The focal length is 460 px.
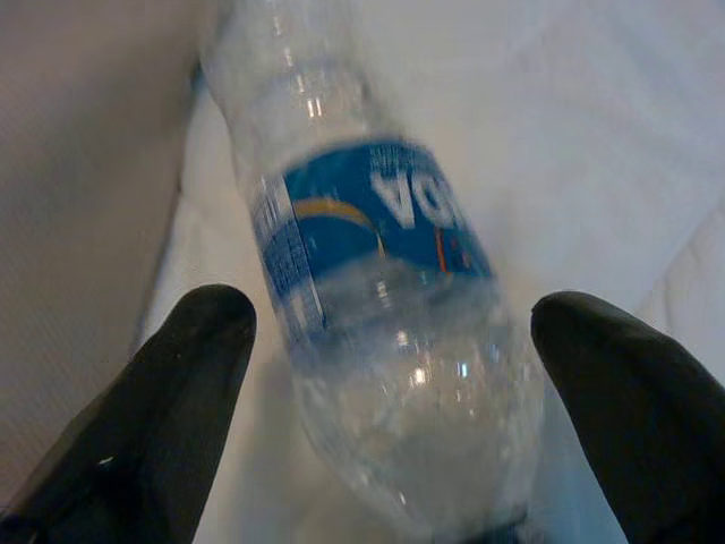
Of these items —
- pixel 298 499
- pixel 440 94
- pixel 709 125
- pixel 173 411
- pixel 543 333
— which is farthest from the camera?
pixel 440 94

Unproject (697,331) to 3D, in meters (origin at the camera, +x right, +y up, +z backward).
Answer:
(0.092, -0.016, -0.129)

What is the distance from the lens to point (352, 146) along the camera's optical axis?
0.386 ft

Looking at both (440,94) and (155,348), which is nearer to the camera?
(155,348)

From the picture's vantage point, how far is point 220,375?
0.081 meters

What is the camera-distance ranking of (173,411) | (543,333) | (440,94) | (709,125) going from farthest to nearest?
1. (440,94)
2. (709,125)
3. (543,333)
4. (173,411)

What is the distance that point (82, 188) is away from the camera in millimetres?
137

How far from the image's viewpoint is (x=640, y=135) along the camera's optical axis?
0.161 metres

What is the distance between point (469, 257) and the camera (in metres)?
0.109

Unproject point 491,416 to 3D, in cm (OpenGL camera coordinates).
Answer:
(2.6, -3.0, -9.7)

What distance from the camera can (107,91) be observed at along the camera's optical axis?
0.499ft

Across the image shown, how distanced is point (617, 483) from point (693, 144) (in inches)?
5.17

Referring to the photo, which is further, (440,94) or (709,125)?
(440,94)

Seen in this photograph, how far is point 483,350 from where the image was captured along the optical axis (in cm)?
9.9

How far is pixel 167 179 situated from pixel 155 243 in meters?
0.026

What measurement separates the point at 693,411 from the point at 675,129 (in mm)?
135

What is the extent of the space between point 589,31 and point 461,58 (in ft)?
0.171

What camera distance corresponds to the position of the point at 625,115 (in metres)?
0.166

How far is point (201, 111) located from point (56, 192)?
72 millimetres

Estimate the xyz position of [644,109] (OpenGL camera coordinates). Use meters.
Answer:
(0.100, 0.060, -0.166)

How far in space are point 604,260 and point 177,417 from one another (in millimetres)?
130

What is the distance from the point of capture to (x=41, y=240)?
0.407 feet

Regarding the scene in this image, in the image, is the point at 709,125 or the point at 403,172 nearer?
the point at 403,172
